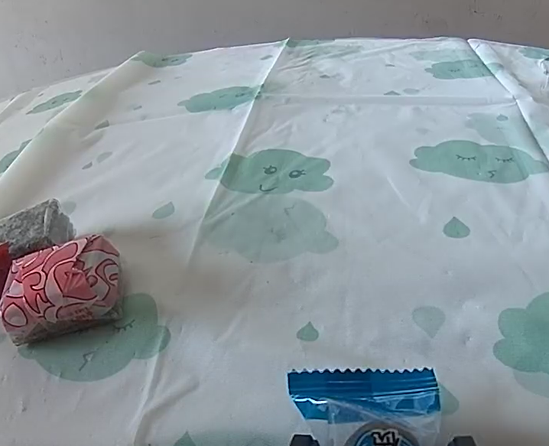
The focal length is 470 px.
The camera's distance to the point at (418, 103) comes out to 29.2 cm.
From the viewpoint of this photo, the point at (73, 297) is 16.2 cm away.
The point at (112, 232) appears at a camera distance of 22.4 cm.
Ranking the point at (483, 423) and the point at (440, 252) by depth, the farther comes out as the point at (440, 252).
